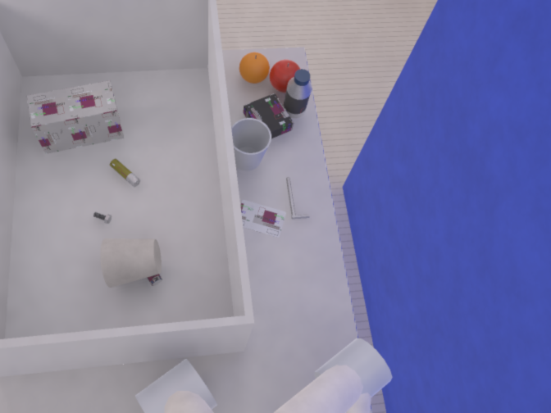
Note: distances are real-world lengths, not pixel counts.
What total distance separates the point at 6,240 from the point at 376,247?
1.032 metres

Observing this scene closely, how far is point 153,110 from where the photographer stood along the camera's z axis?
1.085 m

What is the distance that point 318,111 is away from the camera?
204.3cm

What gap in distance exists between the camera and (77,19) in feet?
3.169

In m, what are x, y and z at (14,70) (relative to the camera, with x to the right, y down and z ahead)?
(-0.506, -0.265, 1.033)

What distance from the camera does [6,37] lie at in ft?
3.213

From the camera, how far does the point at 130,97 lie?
1091 millimetres

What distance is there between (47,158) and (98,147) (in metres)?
0.096

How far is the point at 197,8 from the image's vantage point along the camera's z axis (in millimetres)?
986

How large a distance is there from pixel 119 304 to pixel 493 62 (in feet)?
2.505

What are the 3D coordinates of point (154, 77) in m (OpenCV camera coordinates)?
(-0.250, -0.267, 1.118)

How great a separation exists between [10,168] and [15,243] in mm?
139

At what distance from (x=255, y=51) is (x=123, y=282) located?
58.4 cm

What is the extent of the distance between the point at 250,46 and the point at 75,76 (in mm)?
1143

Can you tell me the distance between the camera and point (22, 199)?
0.975 m

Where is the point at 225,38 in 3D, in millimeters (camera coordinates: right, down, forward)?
(-198, -659, 2137)

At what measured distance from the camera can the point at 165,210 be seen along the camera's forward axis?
999 millimetres

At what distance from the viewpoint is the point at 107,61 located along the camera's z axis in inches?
42.42
